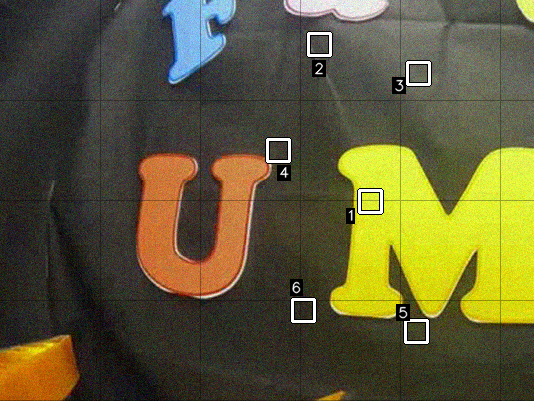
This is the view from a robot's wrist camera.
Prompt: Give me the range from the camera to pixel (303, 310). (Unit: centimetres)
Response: 68.1 cm

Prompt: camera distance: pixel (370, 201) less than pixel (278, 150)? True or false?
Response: true

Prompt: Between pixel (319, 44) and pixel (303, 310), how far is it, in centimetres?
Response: 53.7 cm

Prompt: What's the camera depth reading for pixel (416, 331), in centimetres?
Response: 58.8 cm

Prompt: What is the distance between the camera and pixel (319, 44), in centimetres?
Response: 76.6 cm

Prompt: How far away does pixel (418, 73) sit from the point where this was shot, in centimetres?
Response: 67.2 cm

